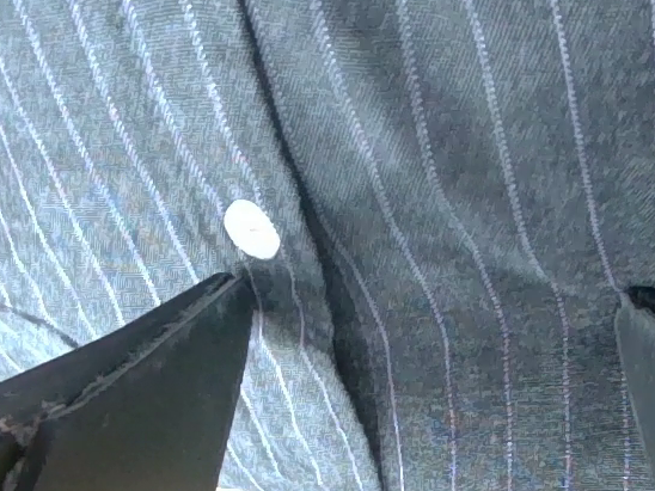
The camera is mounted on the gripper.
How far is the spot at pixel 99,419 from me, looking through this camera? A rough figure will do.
96 millimetres
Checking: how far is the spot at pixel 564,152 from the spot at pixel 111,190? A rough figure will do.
91 millimetres
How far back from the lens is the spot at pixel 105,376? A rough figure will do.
101 millimetres
